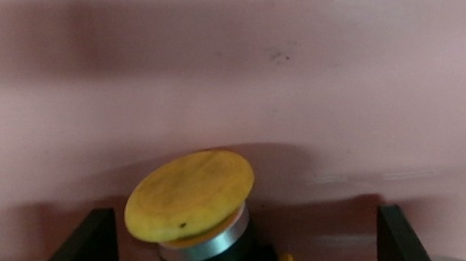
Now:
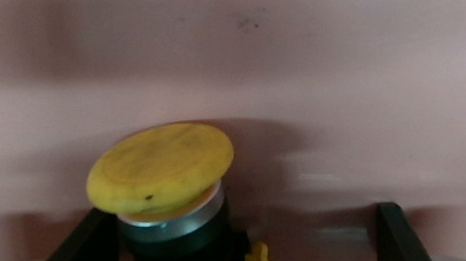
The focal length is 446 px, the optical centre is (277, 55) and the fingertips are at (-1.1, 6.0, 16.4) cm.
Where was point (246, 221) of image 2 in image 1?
[270, 230]
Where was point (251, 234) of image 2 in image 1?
[277, 244]
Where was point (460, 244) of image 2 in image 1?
[465, 231]
